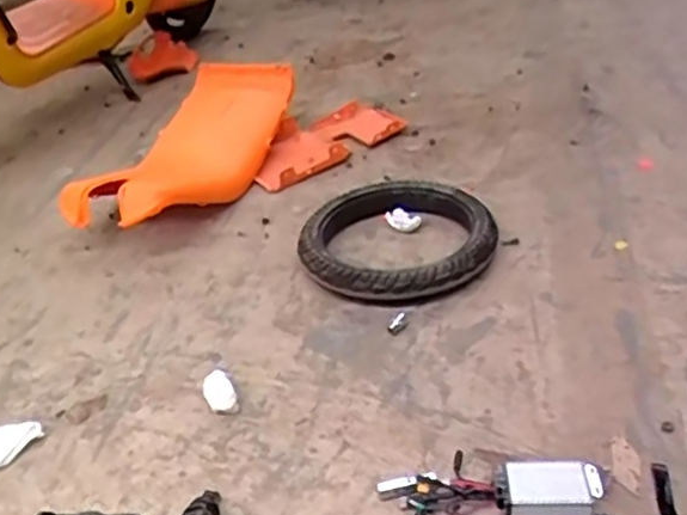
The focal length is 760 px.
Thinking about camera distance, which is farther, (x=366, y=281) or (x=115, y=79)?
(x=115, y=79)

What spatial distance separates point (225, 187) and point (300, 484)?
857mm

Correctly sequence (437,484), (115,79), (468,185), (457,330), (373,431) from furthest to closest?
1. (115,79)
2. (468,185)
3. (457,330)
4. (373,431)
5. (437,484)

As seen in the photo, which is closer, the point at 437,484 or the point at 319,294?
the point at 437,484

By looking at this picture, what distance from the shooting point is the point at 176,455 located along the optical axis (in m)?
1.104

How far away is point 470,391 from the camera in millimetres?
1168

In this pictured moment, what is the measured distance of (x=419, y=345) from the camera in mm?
1265

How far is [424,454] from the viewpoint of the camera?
3.506ft

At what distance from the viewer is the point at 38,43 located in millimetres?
2120

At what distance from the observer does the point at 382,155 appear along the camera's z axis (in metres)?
1.872

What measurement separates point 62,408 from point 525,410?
72.1 centimetres

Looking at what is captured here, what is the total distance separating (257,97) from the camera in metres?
1.813

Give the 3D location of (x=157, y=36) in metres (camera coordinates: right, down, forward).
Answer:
(-0.632, -0.750, 2.590)

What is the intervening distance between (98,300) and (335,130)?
2.550 ft

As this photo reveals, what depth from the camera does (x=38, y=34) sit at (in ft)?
6.969

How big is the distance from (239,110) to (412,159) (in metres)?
0.431

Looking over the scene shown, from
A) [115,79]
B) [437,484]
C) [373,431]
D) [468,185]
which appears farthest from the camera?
[115,79]

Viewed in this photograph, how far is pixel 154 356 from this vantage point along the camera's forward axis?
129.8cm

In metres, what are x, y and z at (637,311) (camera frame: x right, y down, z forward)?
(0.508, 0.093, 1.316)

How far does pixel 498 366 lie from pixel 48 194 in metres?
1.179

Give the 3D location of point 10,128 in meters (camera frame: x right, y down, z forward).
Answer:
(-0.942, -0.365, 2.158)

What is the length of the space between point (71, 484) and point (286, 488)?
315 millimetres

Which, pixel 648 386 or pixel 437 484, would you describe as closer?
pixel 437 484
